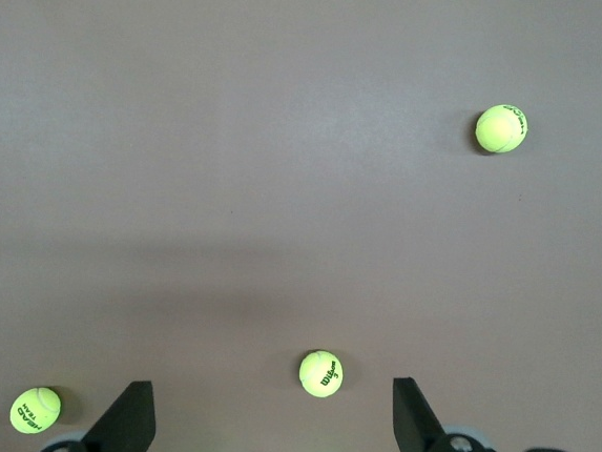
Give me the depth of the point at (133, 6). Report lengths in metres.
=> The point at (133, 6) sits about 0.600 m away.
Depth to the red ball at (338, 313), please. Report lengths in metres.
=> I can't see the red ball here.
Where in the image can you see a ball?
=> (320, 374)
